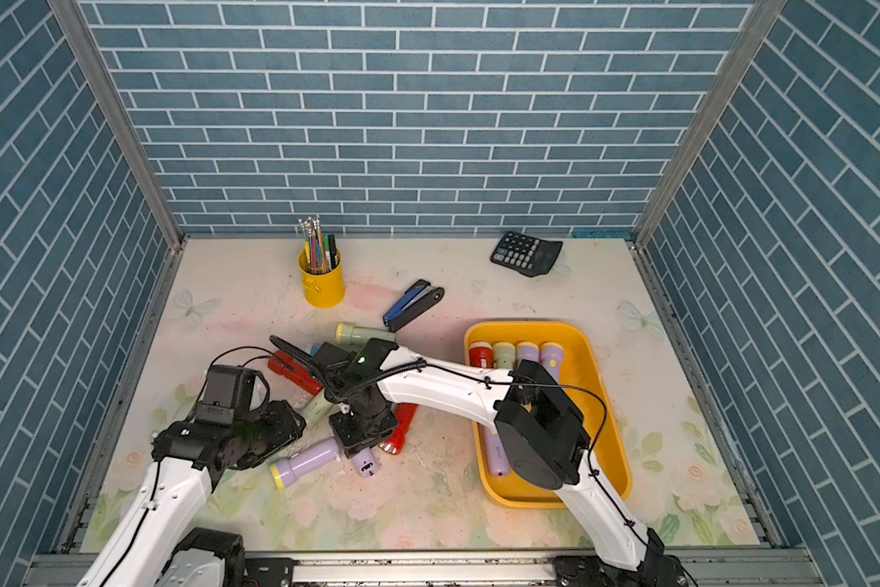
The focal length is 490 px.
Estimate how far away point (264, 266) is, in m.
1.196
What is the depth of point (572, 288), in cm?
115.3
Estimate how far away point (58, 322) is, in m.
0.833
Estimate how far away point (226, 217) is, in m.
1.248
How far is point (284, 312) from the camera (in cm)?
109.3
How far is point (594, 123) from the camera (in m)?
1.039
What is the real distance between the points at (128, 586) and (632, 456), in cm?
81.1
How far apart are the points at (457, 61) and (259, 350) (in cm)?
65.2
